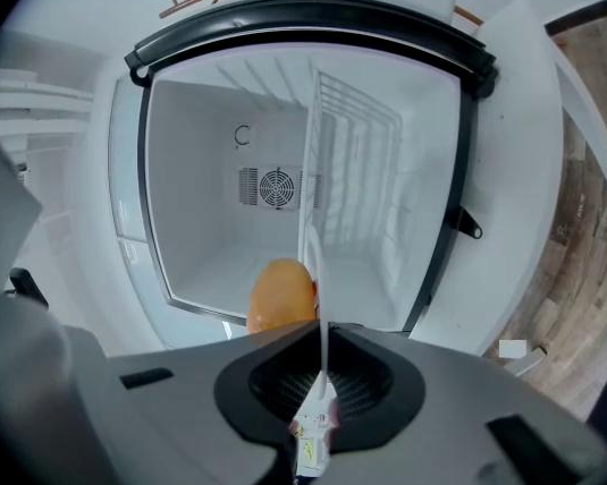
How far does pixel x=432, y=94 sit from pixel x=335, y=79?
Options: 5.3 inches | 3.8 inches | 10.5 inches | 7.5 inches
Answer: 5.3 inches
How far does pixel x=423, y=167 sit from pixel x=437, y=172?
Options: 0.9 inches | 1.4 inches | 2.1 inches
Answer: 1.4 inches
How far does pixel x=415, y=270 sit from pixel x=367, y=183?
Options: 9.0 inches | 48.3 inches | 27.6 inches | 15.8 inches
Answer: 9.0 inches
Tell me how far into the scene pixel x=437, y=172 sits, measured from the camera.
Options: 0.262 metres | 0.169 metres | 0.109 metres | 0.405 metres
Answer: 0.169 metres
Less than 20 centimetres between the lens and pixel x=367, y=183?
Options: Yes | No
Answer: No
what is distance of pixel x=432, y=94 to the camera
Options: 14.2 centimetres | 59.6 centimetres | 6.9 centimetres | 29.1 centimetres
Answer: 14.2 centimetres
